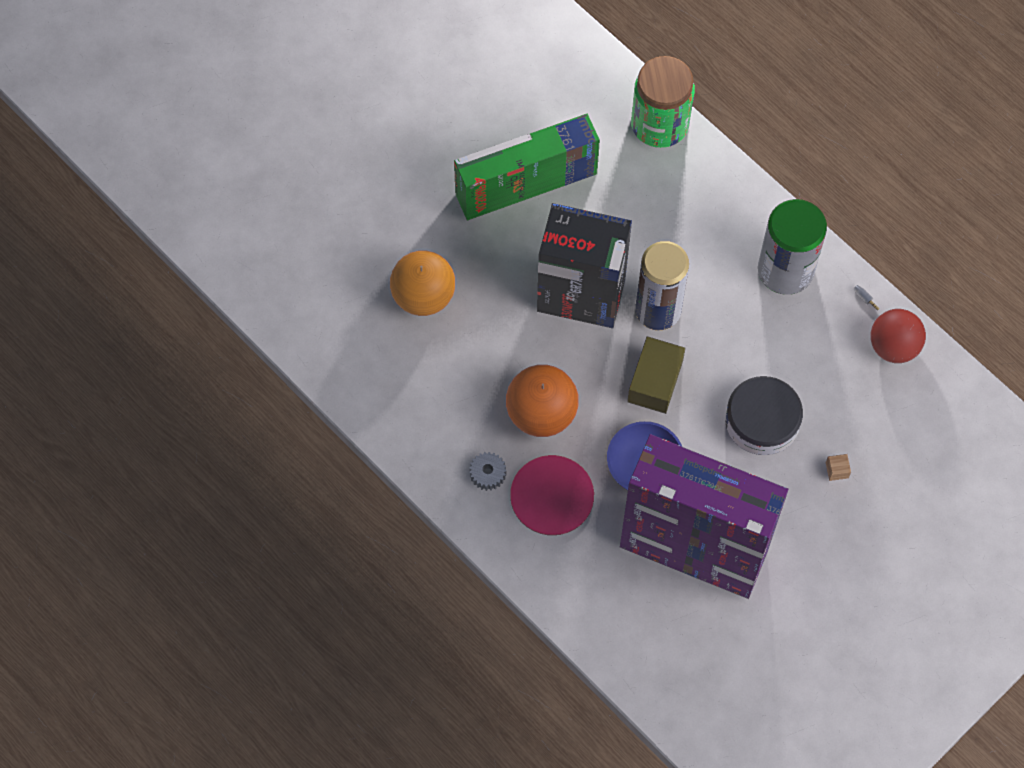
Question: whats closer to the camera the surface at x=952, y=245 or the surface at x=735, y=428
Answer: the surface at x=735, y=428

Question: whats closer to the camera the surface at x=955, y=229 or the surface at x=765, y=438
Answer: the surface at x=765, y=438

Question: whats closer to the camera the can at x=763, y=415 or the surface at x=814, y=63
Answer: the can at x=763, y=415

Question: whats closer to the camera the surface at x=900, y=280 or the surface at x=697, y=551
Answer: the surface at x=697, y=551

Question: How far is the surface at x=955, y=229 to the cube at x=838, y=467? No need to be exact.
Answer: about 1.0 m

